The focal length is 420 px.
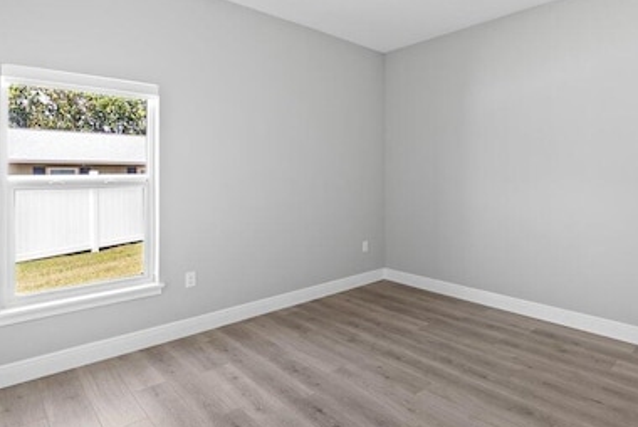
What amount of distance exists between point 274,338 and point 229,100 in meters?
1.94

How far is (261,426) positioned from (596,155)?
9.65 feet

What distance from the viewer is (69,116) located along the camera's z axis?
298 cm

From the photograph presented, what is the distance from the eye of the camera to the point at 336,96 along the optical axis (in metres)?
4.29

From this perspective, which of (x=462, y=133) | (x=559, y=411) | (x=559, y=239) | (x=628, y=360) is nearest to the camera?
(x=559, y=411)

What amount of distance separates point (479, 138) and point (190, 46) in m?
2.64

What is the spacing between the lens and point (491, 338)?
123 inches

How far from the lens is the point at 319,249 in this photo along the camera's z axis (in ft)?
14.2

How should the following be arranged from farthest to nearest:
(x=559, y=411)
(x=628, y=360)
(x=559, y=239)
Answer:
(x=559, y=239) → (x=628, y=360) → (x=559, y=411)

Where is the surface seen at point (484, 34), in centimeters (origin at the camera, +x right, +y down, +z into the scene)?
(159, -171, 368)

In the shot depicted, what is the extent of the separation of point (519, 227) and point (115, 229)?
3237 mm

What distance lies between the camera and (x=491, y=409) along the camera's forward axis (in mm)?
2256

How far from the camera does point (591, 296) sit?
10.1 feet

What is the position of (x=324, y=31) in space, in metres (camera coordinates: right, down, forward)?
(0.09, -1.84, 4.09)

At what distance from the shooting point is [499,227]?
3.73 metres

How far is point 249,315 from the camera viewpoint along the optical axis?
3.82 meters

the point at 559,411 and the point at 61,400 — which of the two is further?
the point at 61,400

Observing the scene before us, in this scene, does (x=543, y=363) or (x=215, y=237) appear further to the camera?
(x=215, y=237)

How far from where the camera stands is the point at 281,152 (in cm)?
392

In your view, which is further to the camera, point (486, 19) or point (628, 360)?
point (486, 19)

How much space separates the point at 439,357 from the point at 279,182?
6.65 ft

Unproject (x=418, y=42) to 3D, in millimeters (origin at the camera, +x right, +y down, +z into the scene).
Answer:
(1107, -1865, 4304)

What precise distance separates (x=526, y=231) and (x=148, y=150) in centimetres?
315
